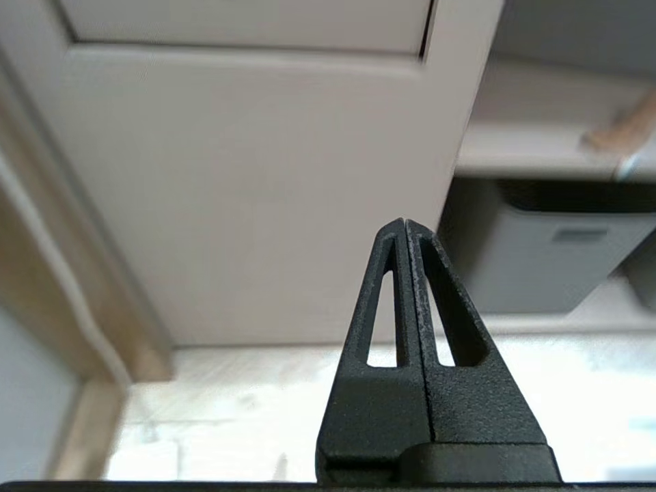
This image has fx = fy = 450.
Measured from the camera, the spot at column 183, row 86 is 409 mm away.
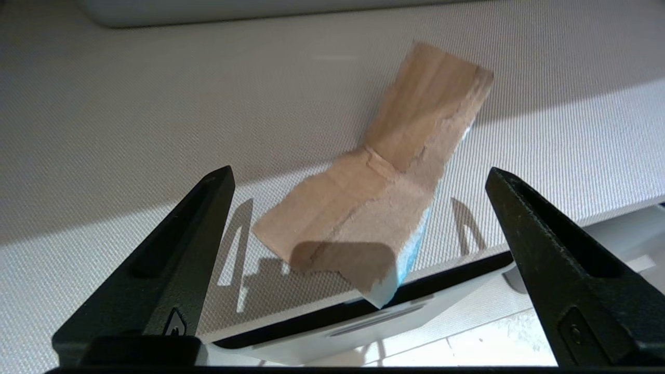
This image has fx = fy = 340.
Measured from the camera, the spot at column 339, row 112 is 223 mm away.
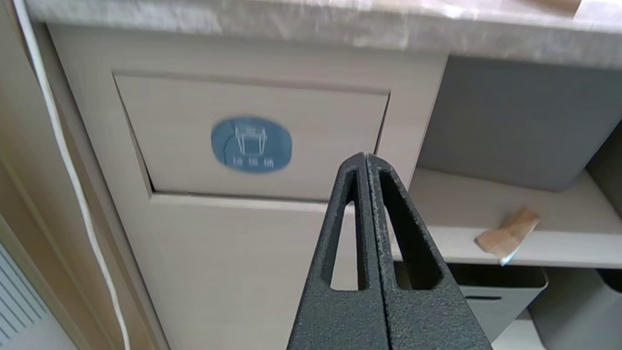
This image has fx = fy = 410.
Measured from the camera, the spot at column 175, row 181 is 574 mm away.
